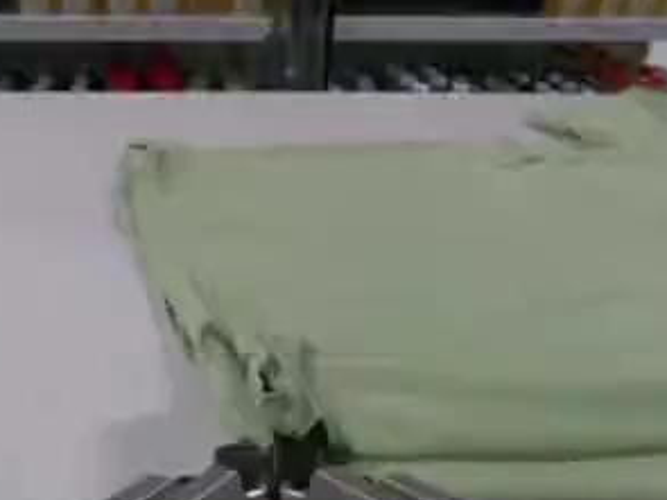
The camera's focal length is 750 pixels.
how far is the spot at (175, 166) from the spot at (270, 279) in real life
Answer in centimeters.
about 14 centimeters
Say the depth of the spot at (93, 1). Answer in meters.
about 1.23 meters
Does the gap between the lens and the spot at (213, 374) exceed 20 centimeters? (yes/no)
yes
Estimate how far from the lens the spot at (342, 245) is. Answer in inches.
about 16 inches
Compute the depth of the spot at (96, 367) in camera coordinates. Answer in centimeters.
about 29 centimeters
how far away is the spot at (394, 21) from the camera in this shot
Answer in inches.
about 54 inches
